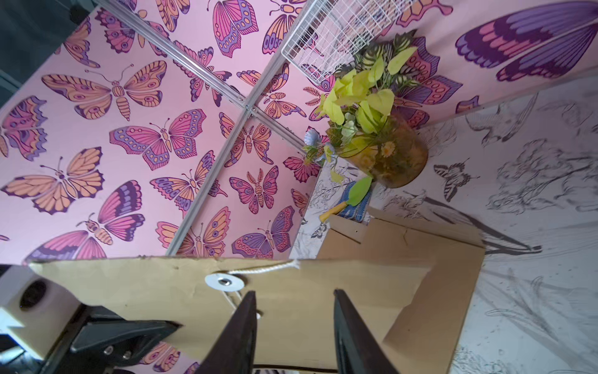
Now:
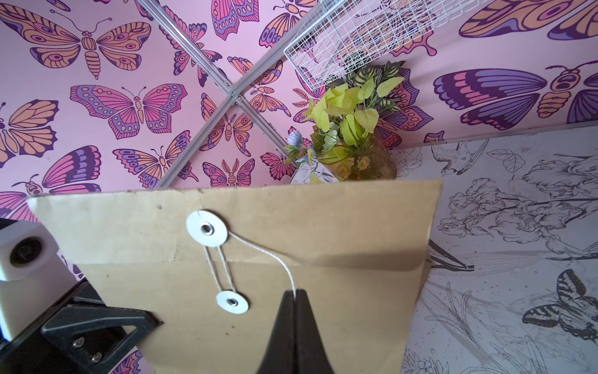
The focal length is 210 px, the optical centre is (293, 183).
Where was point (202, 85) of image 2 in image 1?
[218, 105]
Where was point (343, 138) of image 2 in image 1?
[361, 127]
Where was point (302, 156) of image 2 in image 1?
[321, 154]
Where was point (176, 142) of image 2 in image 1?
[202, 163]
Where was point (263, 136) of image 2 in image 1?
[282, 142]
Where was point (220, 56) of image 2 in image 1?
[229, 74]
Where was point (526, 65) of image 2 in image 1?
out of view
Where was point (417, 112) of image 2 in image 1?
[442, 82]
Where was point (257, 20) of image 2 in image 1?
[256, 29]
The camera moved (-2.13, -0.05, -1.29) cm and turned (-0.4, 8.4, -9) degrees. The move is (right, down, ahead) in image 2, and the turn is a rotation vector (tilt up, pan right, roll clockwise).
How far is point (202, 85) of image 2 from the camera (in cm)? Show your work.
Match in image 1: (218, 105)
Lens distortion: small, but non-square pixels can throw off triangulation
Depth by eye ≈ 78.5 cm
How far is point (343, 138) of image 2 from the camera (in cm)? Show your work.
Match in image 1: (361, 127)
Lens distortion: small
Corrected for the turn = (361, 127) rotated by (0.4, -8.4, 9) degrees = (336, 136)
Shift in x = 336 − 343 = -7 px, too small to triangulate
Depth by eye ≈ 54.2 cm
